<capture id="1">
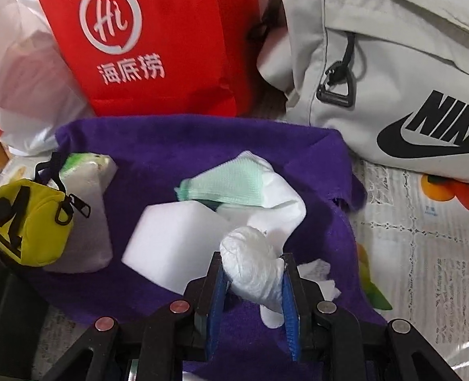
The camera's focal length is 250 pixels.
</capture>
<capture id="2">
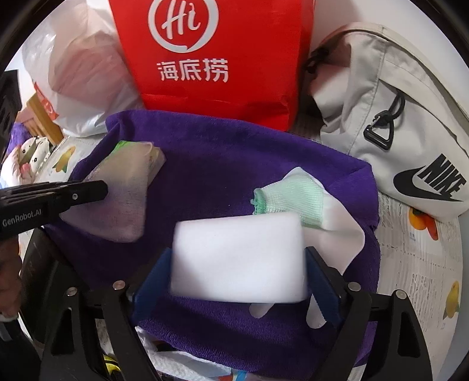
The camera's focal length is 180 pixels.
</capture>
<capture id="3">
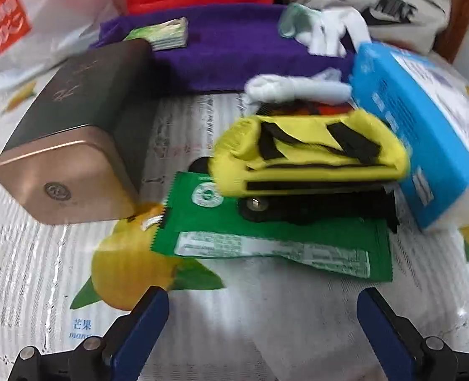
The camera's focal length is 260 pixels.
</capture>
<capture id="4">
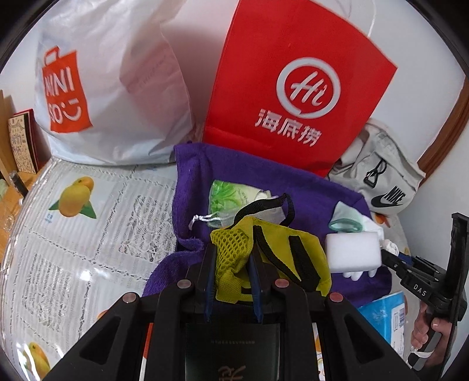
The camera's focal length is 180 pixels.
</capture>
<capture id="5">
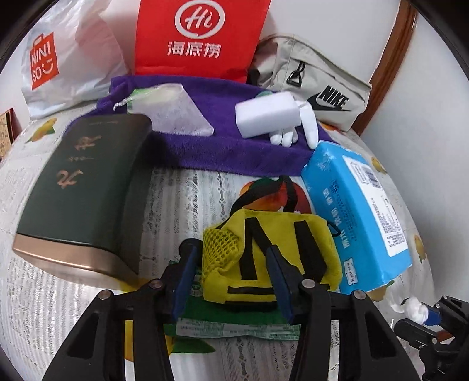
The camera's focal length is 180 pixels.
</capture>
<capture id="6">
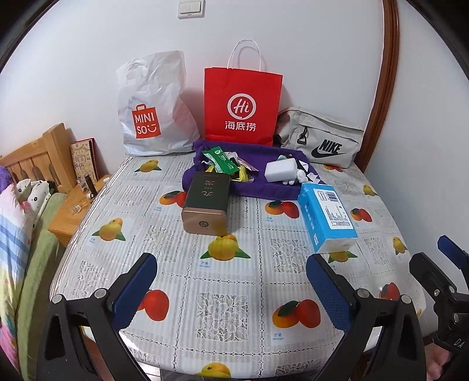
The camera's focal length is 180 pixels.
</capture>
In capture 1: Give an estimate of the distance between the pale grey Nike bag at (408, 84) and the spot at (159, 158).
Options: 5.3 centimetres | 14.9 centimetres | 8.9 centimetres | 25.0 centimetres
25.0 centimetres

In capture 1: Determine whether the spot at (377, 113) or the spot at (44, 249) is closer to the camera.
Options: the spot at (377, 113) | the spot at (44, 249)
the spot at (44, 249)

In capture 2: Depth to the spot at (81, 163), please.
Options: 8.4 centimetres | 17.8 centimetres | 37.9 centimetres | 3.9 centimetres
17.8 centimetres

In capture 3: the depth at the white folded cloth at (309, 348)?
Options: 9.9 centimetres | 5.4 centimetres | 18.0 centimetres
9.9 centimetres

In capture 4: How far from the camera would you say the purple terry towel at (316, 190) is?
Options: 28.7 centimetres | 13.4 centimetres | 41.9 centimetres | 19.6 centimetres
28.7 centimetres

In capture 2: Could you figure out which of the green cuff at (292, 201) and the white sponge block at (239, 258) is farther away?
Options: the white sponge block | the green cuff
the green cuff

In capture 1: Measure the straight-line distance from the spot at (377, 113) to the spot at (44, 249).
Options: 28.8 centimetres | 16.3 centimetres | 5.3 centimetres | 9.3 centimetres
28.8 centimetres

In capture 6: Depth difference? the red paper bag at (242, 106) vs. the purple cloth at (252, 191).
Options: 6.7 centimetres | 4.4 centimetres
6.7 centimetres

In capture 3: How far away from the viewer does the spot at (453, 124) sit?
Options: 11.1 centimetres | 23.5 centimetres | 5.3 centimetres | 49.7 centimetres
11.1 centimetres

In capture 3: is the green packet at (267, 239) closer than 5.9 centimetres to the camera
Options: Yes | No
No

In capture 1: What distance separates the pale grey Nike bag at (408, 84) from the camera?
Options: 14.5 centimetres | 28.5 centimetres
14.5 centimetres

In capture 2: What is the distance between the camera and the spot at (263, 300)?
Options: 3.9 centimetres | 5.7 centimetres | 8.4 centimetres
8.4 centimetres

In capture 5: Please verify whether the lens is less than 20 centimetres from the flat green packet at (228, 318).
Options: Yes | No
Yes

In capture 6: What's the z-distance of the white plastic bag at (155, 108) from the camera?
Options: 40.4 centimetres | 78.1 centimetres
40.4 centimetres

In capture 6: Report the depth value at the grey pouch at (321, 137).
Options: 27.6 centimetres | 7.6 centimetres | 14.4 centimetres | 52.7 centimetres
52.7 centimetres

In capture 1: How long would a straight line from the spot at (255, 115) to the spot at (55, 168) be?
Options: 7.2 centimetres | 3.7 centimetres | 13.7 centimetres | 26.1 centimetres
26.1 centimetres

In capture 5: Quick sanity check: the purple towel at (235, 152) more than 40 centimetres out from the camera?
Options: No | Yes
No

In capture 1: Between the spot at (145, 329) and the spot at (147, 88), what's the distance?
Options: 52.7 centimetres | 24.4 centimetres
24.4 centimetres

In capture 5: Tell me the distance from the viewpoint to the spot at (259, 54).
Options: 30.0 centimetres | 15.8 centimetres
30.0 centimetres

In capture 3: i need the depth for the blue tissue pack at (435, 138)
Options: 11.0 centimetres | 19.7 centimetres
11.0 centimetres

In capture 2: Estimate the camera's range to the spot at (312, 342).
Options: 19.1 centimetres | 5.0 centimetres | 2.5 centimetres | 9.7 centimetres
9.7 centimetres

